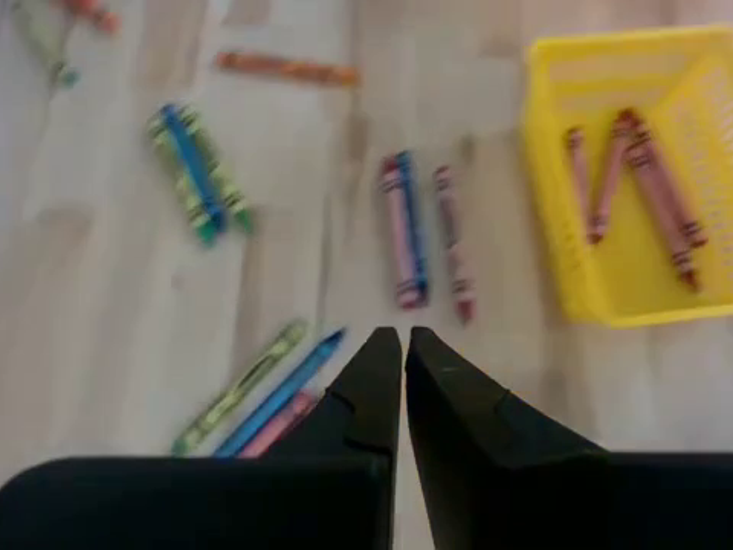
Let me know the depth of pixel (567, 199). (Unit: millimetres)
Roughly 228 mm
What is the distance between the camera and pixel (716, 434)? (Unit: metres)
Roughly 0.251 m
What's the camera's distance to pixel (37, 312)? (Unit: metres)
Roughly 0.265 m
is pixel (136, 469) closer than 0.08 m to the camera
Yes
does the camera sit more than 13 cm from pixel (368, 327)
Yes
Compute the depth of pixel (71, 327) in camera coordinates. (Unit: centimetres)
Roughly 26.2 cm
